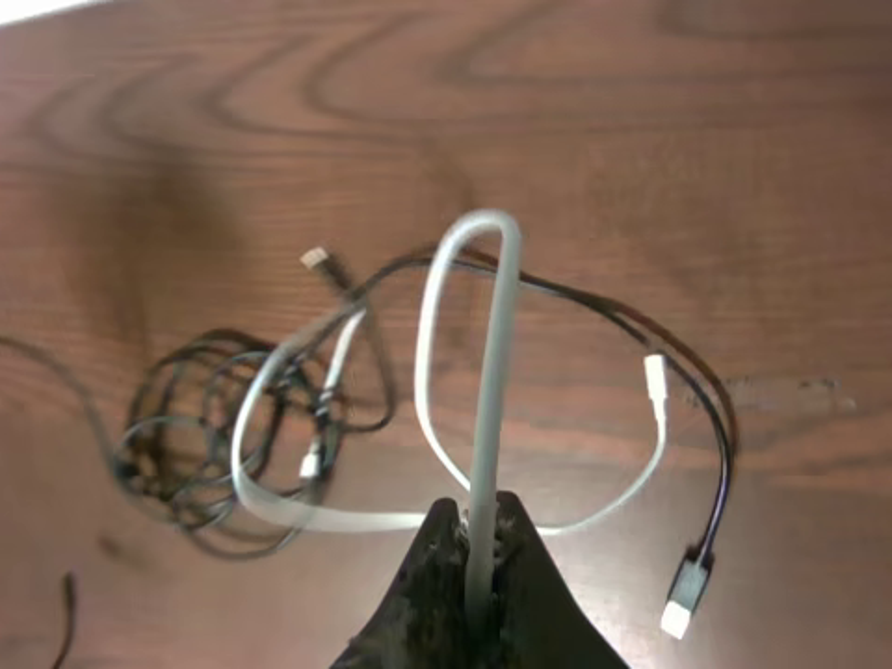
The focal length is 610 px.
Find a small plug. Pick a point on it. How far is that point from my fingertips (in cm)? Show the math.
Where the fingertips would meet: pixel (463, 553), depth ≈ 9.5 cm
Small plug: pixel (690, 578), depth ≈ 32.1 cm
Forward = object depth − fingertip depth = 32.1 − 9.5 = 22.6 cm
Right of the fingertips ≈ 12.1 cm
Down from the fingertips ≈ 9.8 cm
Distance = √(forward² + right² + down²) = √(22.6² + 12.1² + 9.8²) = 27.4 cm
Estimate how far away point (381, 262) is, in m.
0.40
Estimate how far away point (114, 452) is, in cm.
47.4
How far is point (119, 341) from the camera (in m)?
0.48
